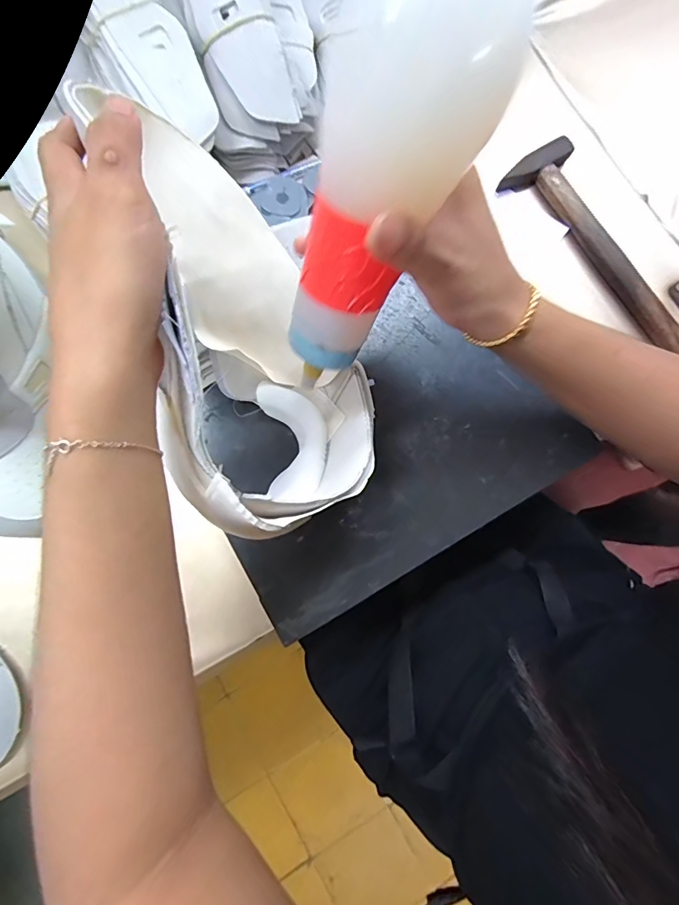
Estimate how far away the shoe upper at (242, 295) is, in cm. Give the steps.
Edges: (210, 155), (236, 537)
Actual size ≈ 24.4 cm
Size in pixels = √((236 − 210)² + (537 − 155)²) = 383 px
Focal length ≈ 440 px
Depth = focal length × actual size ÷ size in pixels = 440 × 24.4 ÷ 383 = 28.0 cm
